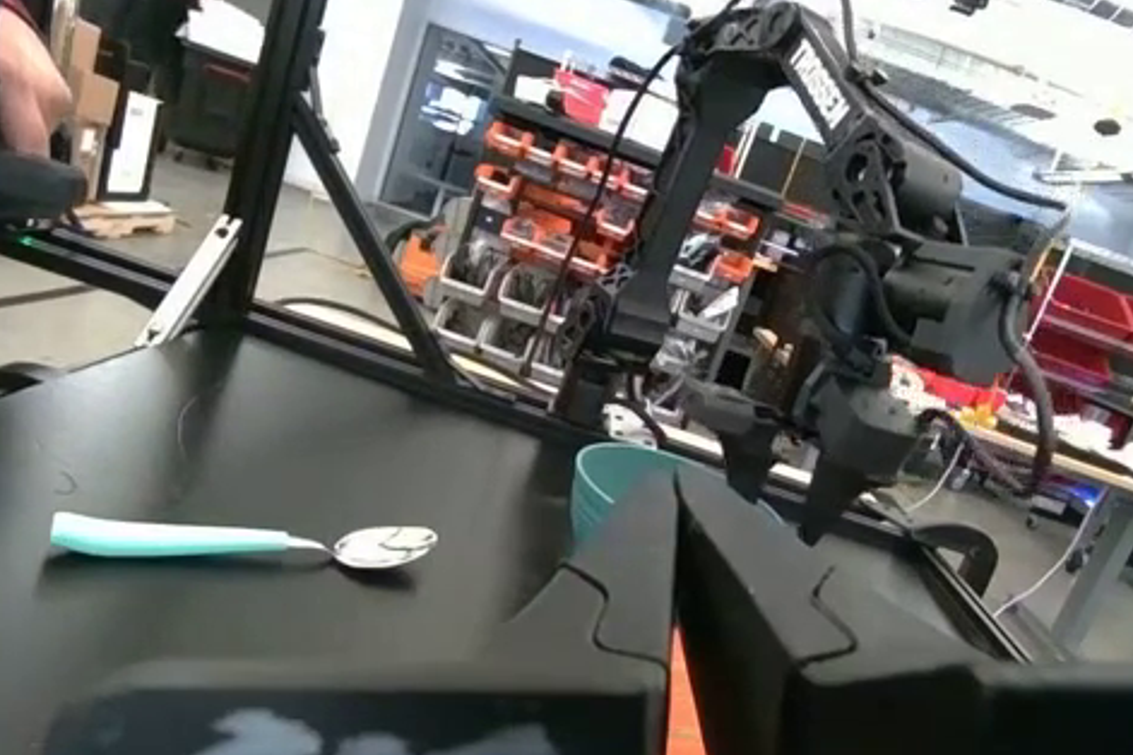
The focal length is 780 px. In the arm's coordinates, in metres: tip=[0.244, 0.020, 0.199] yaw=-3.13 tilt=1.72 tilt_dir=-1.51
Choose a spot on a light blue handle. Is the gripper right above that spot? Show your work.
Light blue handle: pixel (111, 539)
Where the gripper would land: below the image
Offset right in the image ≈ -0.195 m
Offset up in the image ≈ 0.249 m
Image right, in the arm's axes = (cos(yaw), sin(yaw)) = (cos(-3.13), sin(-3.13)) = (-1.000, -0.012)
Image up, in the arm's axes = (-sin(yaw), cos(yaw)) = (0.012, -1.000)
Move = offset right * image right + offset up * image up = -0.195 * (-1.000, -0.012) + 0.249 * (0.012, -1.000) = (0.198, -0.247) m
Goal = tip + move = (0.244, 0.020) + (0.198, -0.247) = (0.442, -0.227) m
Distance to move = sqrt(0.198^2 + (-0.247)^2) = 0.317 m
Lined up (within 0.02 m)? 0.317 >= 0.02, so no
